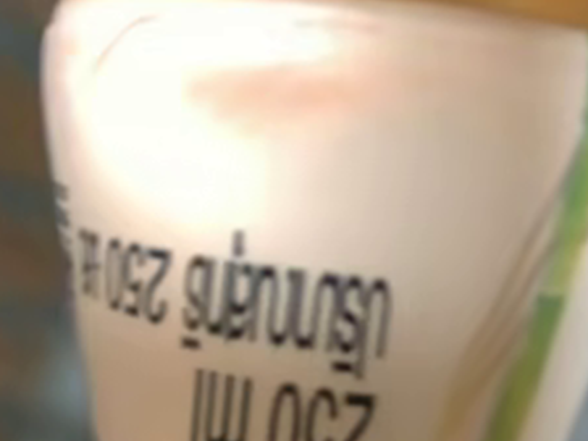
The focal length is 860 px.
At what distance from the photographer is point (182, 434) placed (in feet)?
0.19

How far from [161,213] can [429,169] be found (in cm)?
1.8

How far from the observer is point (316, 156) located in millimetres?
55

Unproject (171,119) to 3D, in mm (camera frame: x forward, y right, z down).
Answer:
(57, -8, -7)

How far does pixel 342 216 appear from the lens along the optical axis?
0.06m

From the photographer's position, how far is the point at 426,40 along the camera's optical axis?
0.06 meters

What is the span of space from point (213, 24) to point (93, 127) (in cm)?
1.1

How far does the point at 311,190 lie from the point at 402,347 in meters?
0.01

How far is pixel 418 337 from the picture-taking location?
0.06 m

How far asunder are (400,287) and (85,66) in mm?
27

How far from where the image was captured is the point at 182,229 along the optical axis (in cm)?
5.6

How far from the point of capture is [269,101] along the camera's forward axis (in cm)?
5.5

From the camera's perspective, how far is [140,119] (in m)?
0.06

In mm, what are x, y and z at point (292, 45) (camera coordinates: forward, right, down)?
(56, 0, -11)

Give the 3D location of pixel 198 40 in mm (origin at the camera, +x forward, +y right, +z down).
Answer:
(57, -6, -12)

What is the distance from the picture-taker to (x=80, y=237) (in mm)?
62
